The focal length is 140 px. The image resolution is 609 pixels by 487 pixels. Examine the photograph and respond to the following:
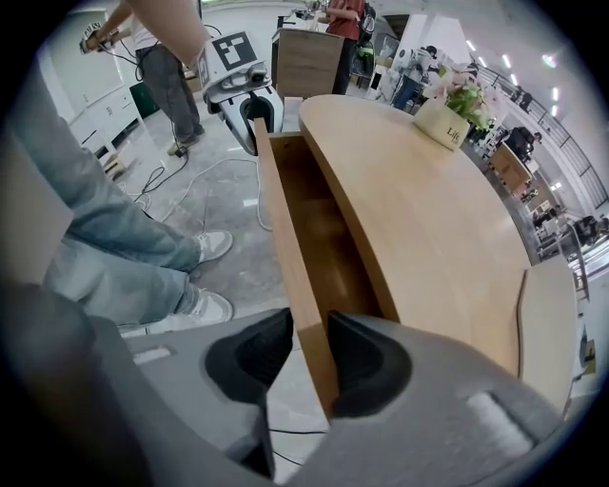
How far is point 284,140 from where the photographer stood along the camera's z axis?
170mm

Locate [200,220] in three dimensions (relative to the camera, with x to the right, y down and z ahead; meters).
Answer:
(-0.487, -0.088, 0.573)

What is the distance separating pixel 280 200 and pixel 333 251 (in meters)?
0.085

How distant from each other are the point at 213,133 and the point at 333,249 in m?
1.404

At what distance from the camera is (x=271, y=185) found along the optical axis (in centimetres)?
12.2

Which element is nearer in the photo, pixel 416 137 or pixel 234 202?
pixel 416 137

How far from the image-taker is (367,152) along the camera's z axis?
0.125 m

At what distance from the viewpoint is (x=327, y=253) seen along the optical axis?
0.163 m

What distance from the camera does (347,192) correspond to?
0.095 meters

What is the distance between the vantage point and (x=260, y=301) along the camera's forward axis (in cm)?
46.6

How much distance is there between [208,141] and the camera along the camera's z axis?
854 millimetres

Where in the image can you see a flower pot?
(446, 121)

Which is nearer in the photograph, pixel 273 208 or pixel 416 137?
pixel 273 208

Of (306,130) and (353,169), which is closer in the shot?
(353,169)

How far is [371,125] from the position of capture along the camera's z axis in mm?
167

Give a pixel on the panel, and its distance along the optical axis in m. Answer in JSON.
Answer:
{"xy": [310, 347], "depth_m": 0.083}

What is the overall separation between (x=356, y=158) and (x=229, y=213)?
626 millimetres

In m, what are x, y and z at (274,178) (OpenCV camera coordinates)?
(-0.029, -0.056, 0.125)

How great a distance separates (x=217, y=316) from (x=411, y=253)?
53.2 cm
